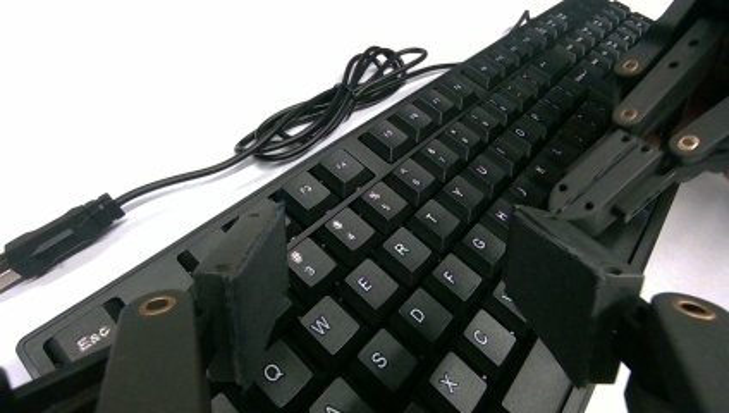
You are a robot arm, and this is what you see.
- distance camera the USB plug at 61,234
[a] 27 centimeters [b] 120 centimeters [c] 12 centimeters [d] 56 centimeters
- c
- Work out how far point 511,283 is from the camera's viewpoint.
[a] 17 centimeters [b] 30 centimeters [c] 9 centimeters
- c
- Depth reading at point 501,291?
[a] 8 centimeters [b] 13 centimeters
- b
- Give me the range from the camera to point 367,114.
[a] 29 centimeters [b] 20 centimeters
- b
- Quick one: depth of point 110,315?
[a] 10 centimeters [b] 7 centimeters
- a
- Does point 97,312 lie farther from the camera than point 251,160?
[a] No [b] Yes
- a
